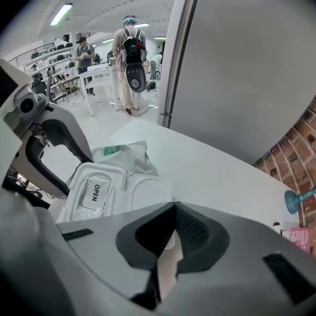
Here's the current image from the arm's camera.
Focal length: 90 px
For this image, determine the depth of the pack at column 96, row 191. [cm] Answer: Approximately 9.7 centimetres.
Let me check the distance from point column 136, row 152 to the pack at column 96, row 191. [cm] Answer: ~7.1 centimetres
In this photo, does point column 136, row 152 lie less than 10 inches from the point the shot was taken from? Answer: yes
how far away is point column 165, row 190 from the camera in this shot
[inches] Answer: Maybe 4.7 inches.
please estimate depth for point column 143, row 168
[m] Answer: Point column 143, row 168 sits about 0.122 metres away.
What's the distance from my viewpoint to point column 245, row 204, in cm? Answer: I'd say 11.9 centimetres.
